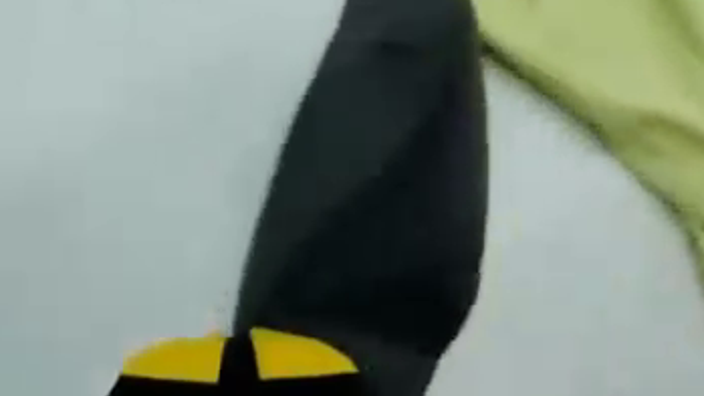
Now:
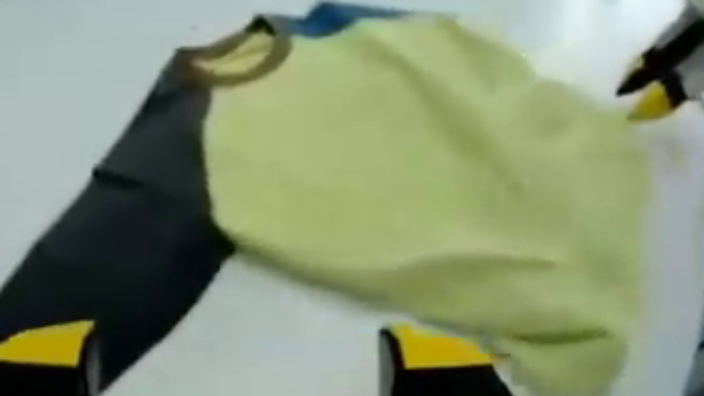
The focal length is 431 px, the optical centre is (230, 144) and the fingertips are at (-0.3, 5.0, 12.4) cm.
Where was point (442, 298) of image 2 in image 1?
[657, 157]
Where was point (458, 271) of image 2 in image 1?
[678, 139]
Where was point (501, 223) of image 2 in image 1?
out of view
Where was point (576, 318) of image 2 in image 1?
out of view
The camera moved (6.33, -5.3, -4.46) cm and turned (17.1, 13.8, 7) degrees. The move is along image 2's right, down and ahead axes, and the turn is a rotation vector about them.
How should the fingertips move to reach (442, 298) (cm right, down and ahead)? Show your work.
Same point in image 1: (657, 157)
Lens distortion: too large to triangulate
Estimated depth ≈ 20.7 cm
Right of the camera ≈ 11.8 cm
Down from the camera ≈ 8.5 cm
From the fingertips = (right, down, depth) − fingertips = (11.8, 8.5, 20.7) − (-0.3, 5.0, 12.4) = (12.1, 3.5, 8.3) cm
Between the fingers? no
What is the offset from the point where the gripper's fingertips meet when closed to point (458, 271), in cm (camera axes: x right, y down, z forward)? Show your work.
Same point in image 1: (678, 139)
Lens distortion: too large to triangulate
Estimated depth ≈ 21.7 cm
Right of the camera ≈ 13.3 cm
Down from the camera ≈ 7.4 cm
From the fingertips = (right, down, depth) − fingertips = (13.3, 7.4, 21.7) − (-0.3, 5.0, 12.4) = (13.6, 2.4, 9.3) cm
Between the fingers? no
